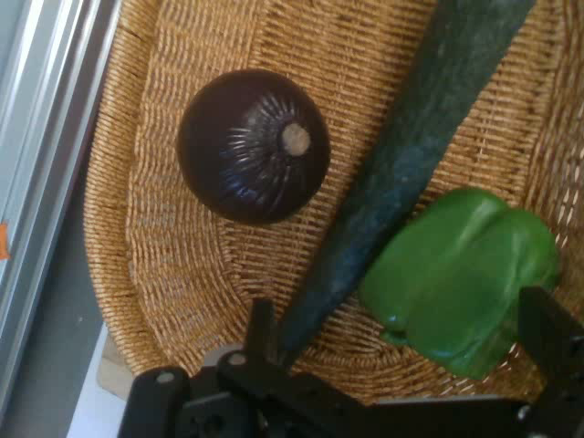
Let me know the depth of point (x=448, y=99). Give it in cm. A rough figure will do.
Approximately 26 centimetres.

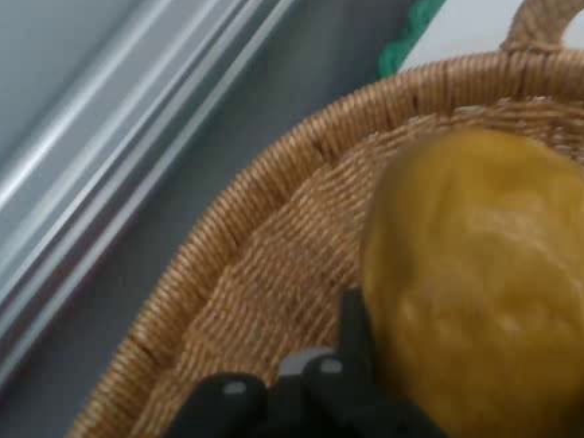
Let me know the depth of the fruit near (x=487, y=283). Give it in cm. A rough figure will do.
Approximately 15 centimetres.

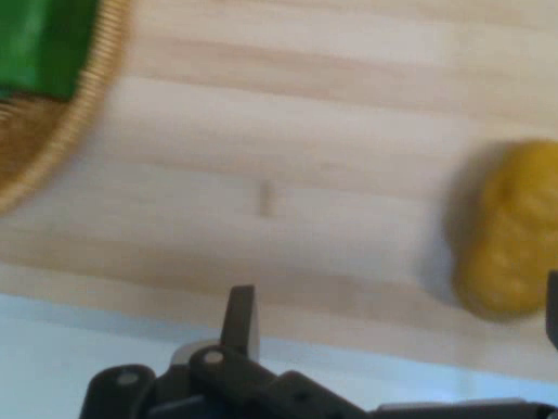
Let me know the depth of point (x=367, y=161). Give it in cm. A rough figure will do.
Approximately 35 centimetres.

